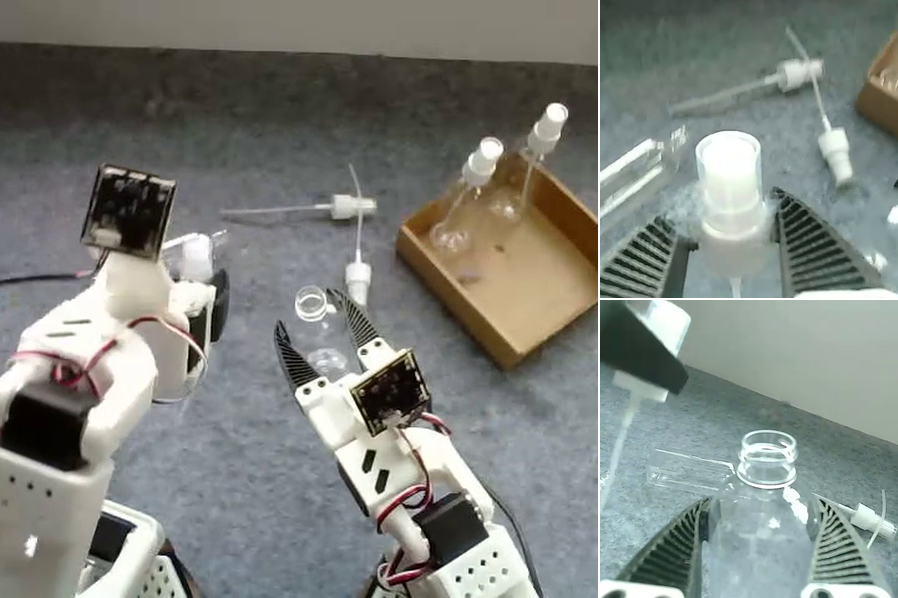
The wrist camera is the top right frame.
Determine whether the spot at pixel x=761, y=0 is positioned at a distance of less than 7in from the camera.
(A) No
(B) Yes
(A) No

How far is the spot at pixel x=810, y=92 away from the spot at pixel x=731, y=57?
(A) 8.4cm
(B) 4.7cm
(A) 8.4cm

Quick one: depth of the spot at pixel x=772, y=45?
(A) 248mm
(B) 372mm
(B) 372mm

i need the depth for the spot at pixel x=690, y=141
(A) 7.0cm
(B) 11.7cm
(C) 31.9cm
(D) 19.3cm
(C) 31.9cm

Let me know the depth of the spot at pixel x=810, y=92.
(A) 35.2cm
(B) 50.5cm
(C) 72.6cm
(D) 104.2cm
(A) 35.2cm

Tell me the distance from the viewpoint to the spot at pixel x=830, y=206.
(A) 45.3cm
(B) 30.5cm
(B) 30.5cm

